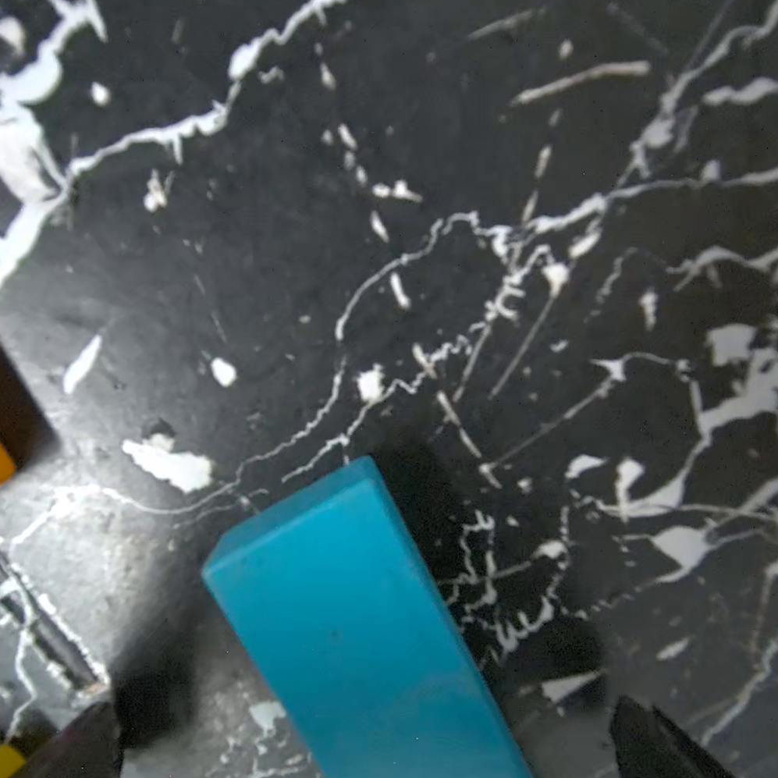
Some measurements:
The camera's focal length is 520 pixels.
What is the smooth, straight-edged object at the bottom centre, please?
A blue rectangular block.
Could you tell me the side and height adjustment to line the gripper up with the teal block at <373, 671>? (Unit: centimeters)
left: 0.0, up: 2.1
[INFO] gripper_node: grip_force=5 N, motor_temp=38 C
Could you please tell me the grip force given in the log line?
5 N.
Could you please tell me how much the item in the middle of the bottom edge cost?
I'm sorry, but the photo doesn't show its price.
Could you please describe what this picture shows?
A blue rectangular block lies on a dark, marble-patterned surface with white veins, with small bits of orange and yellow at the left edge and dark gripper tips at the bottom.
